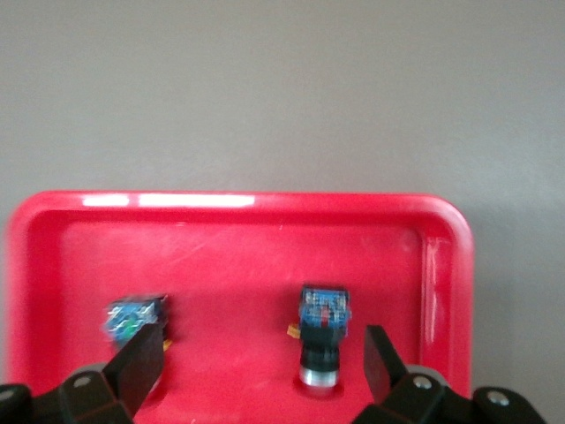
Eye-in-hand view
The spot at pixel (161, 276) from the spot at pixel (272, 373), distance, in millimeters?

approximately 118 mm

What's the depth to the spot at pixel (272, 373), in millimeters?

approximately 273 mm

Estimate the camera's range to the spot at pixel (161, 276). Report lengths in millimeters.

approximately 274 mm

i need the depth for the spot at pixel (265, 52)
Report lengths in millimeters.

approximately 269 mm

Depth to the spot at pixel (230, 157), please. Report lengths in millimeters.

approximately 271 mm

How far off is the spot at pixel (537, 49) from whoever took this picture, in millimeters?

approximately 264 mm

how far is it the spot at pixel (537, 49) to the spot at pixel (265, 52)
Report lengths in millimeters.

approximately 212 mm

